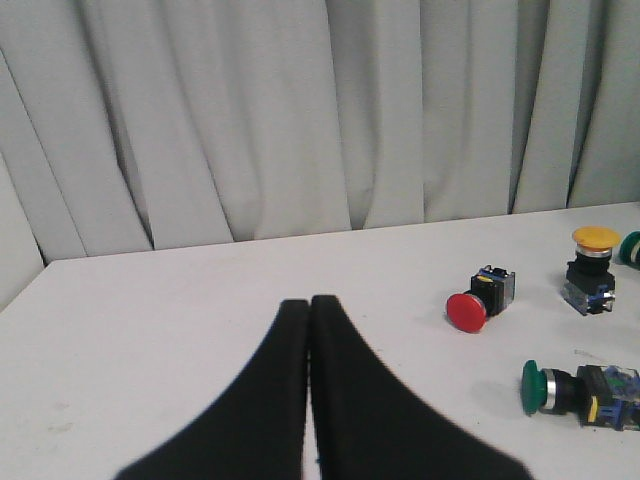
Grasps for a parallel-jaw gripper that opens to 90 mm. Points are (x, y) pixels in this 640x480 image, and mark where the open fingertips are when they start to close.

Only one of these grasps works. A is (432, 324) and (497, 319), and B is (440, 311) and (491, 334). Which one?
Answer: B

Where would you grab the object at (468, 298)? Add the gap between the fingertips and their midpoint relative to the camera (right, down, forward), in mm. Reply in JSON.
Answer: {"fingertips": [[443, 304], [490, 342]], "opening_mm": 71, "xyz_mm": [144, 103, 486]}

